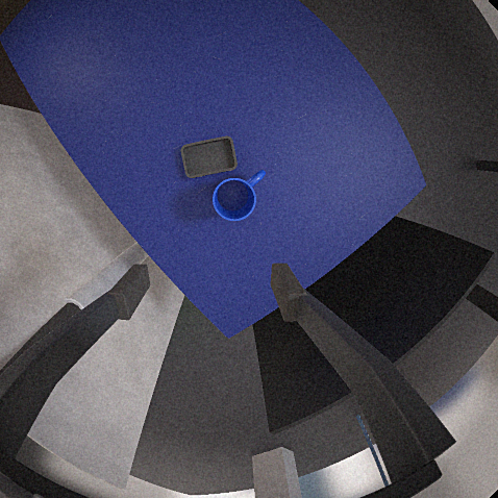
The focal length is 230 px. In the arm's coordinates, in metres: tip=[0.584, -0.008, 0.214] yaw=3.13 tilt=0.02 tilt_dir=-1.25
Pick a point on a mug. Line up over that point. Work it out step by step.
Mug: pixel (237, 197)
Where the gripper would land: (220, 209)
Offset right in the image ≈ 0.032 m
Offset up in the image ≈ 0.024 m
Image right, in the arm's axes = (cos(yaw), sin(yaw)) = (cos(3.13), sin(3.13)) = (-1.000, 0.012)
Image up, in the arm's axes = (-sin(yaw), cos(yaw)) = (-0.012, -1.000)
Move = offset right * image right + offset up * image up = 0.032 * (-1.000, 0.012) + 0.024 * (-0.012, -1.000) = (-0.032, -0.024) m
Goal = tip + move = (0.584, -0.008) + (-0.032, -0.024) = (0.552, -0.032) m
Length of the move = sqrt((-0.032)^2 + (-0.024)^2) = 0.040 m
Already lined up (within 0.02 m)? 0.040 >= 0.02, so no
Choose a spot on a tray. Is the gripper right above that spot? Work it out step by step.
Tray: pixel (208, 156)
Where the gripper would land: (220, 209)
Offset right in the image ≈ -0.020 m
Offset up in the image ≈ 0.104 m
Image right, in the arm's axes = (cos(yaw), sin(yaw)) = (cos(3.13), sin(3.13)) = (-1.000, 0.012)
Image up, in the arm's axes = (-sin(yaw), cos(yaw)) = (-0.012, -1.000)
Move = offset right * image right + offset up * image up = -0.020 * (-1.000, 0.012) + 0.104 * (-0.012, -1.000) = (0.019, -0.104) m
Goal = tip + move = (0.584, -0.008) + (0.019, -0.104) = (0.603, -0.112) m
Length of the move = sqrt(0.019^2 + (-0.104)^2) = 0.106 m
Lined up (within 0.02 m)? 0.106 >= 0.02, so no
